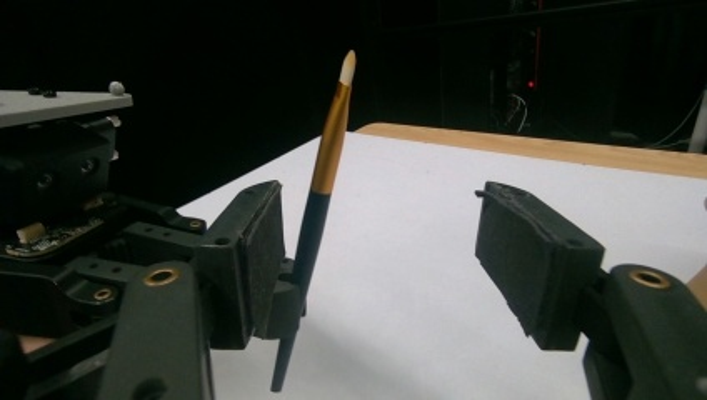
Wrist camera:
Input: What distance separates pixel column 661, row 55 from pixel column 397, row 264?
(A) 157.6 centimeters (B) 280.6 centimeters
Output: A
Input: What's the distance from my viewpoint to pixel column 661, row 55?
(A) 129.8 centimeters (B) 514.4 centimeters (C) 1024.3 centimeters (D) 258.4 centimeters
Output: A
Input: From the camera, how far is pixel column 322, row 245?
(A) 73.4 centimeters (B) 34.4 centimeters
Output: B
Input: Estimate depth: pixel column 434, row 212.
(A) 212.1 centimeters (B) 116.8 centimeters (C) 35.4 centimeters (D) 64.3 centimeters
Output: C
